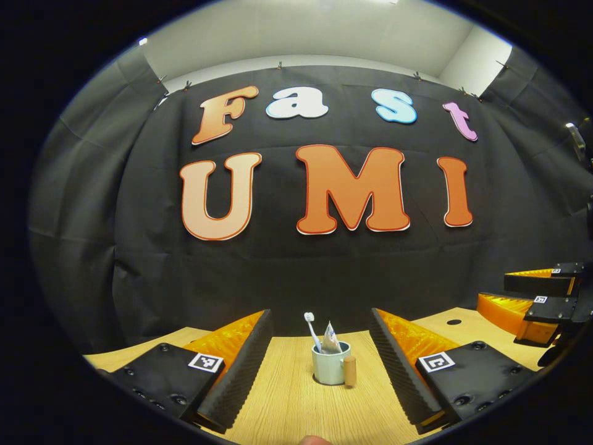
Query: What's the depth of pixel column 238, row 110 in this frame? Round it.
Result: Close to 68 centimetres.
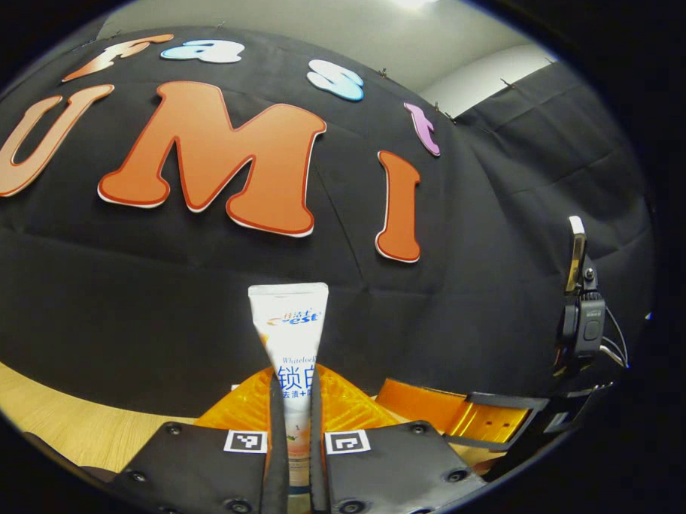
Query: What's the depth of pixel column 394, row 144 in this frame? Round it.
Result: Close to 63 centimetres.
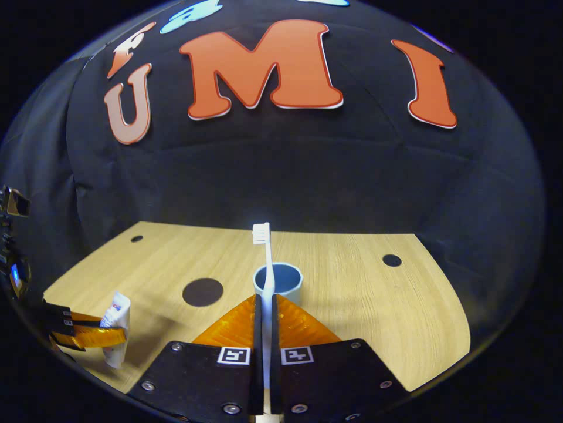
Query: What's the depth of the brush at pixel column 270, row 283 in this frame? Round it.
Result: Close to 15 centimetres.
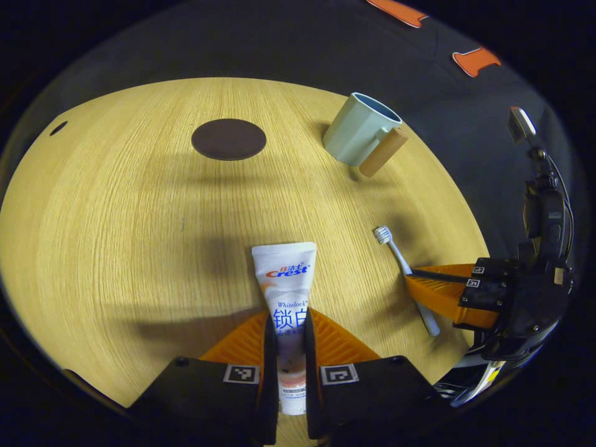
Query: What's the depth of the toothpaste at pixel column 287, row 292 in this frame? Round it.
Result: Close to 13 centimetres.
